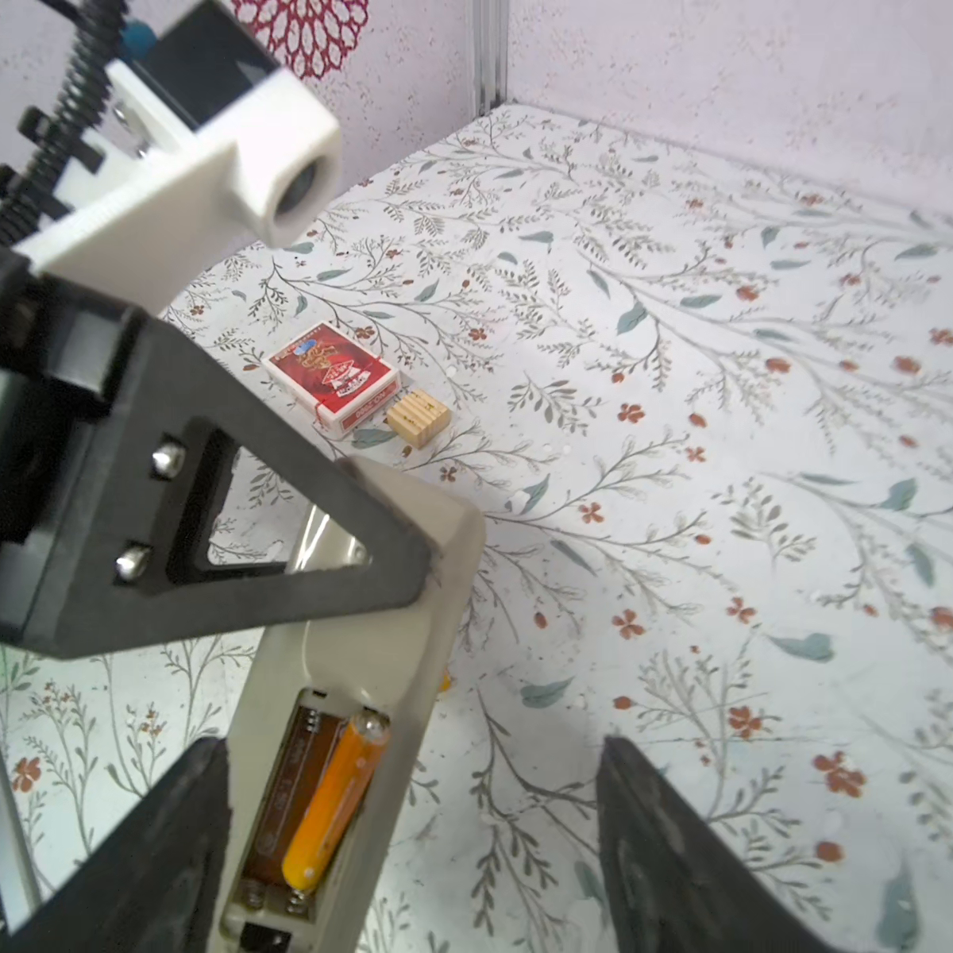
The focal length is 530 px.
Query: Between the orange battery seen at x=363, y=742 and the small tan wooden block, which lies closer to the gripper fingers? Answer in JSON.
Result: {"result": "orange battery"}
